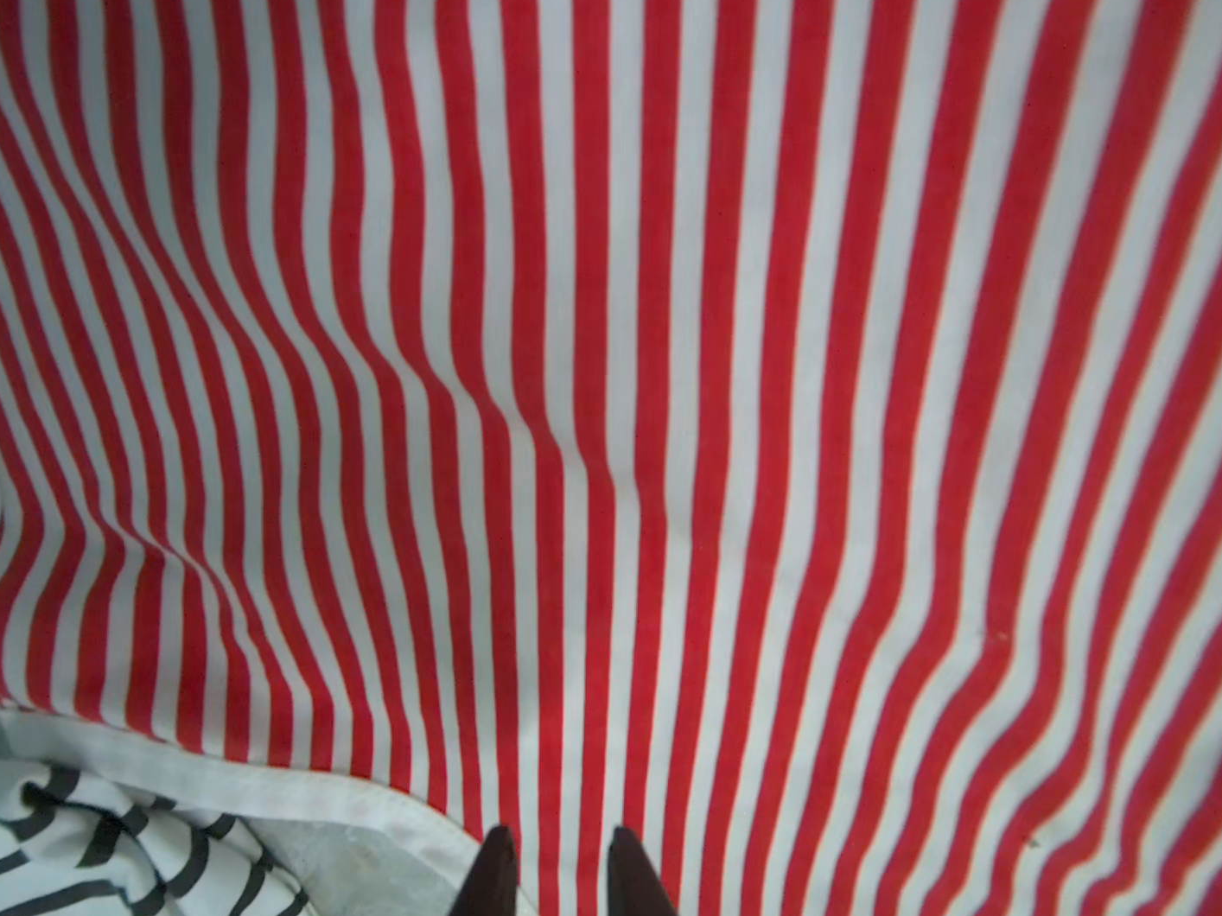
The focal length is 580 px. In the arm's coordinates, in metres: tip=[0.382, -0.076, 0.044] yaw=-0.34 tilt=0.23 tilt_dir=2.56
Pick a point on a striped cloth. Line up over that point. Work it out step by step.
Striped cloth: pixel (718, 422)
Going straight down, the gripper lands at: (602, 675)
Offset right in the image ≈ 0.019 m
Offset up in the image ≈ 0.057 m
Image right, in the arm's axes = (cos(yaw), sin(yaw)) = (cos(-0.34), sin(-0.34)) = (0.943, -0.333)
Image up, in the arm's axes = (-sin(yaw), cos(yaw)) = (0.333, 0.943)
Move = offset right × image right + offset up × image up = 0.019 × (0.943, -0.333) + 0.057 × (0.333, 0.943) = (0.037, 0.047) m
Goal = tip + move = (0.382, -0.076) + (0.037, 0.047) = (0.419, -0.029) m
Length of the move = √(0.037² + 0.047²) = 0.060 m
Lined up before the move (within 0.02 m)? 0.060 ≥ 0.02, so no
